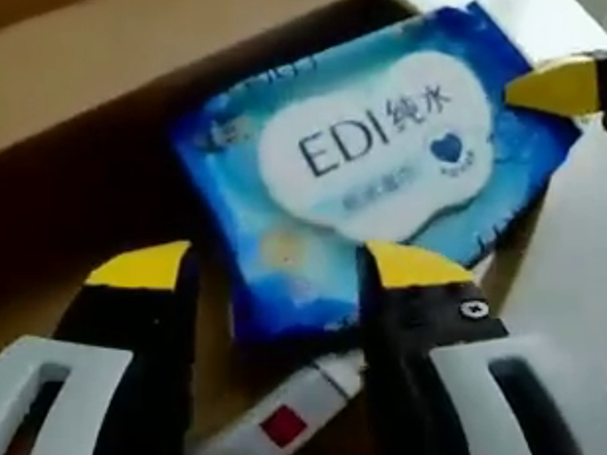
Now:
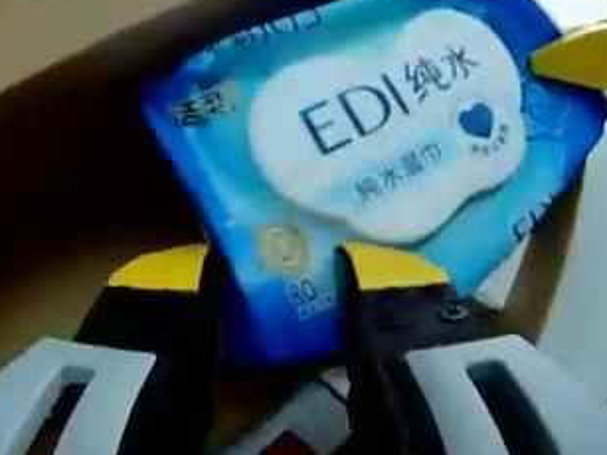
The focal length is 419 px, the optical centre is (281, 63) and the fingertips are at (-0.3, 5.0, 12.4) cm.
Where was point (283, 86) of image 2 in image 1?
[285, 120]
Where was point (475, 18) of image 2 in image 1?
[453, 58]
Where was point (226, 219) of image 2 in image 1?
[236, 227]
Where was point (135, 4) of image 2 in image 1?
[164, 55]
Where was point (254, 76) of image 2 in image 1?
[262, 112]
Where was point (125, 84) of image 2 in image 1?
[154, 120]
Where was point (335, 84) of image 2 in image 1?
[327, 118]
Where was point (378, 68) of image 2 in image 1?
[364, 105]
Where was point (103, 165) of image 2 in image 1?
[132, 185]
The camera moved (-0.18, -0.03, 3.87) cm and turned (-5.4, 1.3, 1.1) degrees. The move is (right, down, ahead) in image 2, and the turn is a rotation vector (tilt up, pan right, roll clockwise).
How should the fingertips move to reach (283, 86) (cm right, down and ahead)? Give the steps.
Match in image 1: (285, 120)
Lens distortion: small
With the camera's turn undone = (285, 120) rotated by (5.4, -1.3, -1.1) degrees = (276, 80)
Shift in x = 276 - 283 = -7 px, too small to triangulate
Estimated depth ≈ 13.5 cm
Right of the camera = (x - centre x) * depth / focal length = (283 - 281) * 13.5 / 419 = 0.1 cm
Down from the camera = (y - centre y) * depth / focal length = (86 - 63) * 13.5 / 419 = 0.7 cm
Offset = (right, down, depth) - fingertips = (0.1, 0.7, 13.5) - (-0.3, 5.0, 12.4) = (0.4, -4.3, 1.1) cm
If I closed now, would that point be between the fingertips? no
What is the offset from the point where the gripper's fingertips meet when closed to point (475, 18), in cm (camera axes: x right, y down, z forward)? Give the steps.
Match in image 1: (453, 58)
Lens distortion: too large to triangulate
Estimated depth ≈ 16.4 cm
Right of the camera ≈ 8.3 cm
Down from the camera ≈ -1.9 cm
Offset = (right, down, depth) - fingertips = (8.3, -1.9, 16.4) - (-0.3, 5.0, 12.4) = (8.6, -6.9, 4.0) cm
If I closed now, would that point be between the fingertips? no
